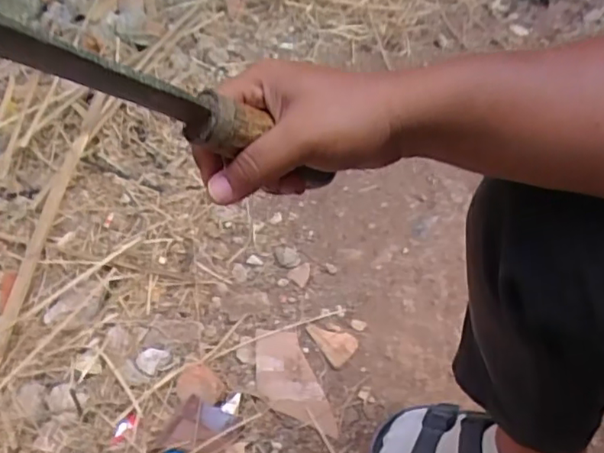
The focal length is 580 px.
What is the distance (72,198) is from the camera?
1.05 metres

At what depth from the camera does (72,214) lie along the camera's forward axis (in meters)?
1.02

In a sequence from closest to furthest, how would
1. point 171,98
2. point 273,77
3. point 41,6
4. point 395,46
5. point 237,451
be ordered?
point 171,98 → point 273,77 → point 237,451 → point 395,46 → point 41,6

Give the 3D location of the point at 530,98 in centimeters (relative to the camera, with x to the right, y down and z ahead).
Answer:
(12.9, -7.3, 33.6)

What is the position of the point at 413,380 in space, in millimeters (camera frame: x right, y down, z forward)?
(155, 214, 813)

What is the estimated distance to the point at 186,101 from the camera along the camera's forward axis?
0.30 metres

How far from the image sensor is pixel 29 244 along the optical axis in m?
0.97

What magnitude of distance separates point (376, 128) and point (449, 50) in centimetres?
122.1

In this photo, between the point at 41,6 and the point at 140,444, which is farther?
the point at 41,6

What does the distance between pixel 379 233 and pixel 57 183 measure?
1.968ft

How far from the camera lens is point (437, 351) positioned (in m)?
0.84

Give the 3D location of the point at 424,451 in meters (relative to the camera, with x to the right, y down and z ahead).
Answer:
(0.147, 0.270, 0.697)

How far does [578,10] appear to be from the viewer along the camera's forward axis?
1.44 m

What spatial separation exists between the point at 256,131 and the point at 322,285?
0.63 meters

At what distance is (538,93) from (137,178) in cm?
91.7

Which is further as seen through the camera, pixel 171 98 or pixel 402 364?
pixel 402 364

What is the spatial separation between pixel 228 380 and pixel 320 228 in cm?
32.8

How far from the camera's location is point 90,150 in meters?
1.17

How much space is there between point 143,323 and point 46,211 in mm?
324

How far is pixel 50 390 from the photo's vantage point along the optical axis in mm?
802

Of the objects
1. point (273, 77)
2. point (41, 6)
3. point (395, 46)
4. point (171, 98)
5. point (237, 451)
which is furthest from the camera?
point (41, 6)

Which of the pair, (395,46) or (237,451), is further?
(395,46)

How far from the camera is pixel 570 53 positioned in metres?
0.35
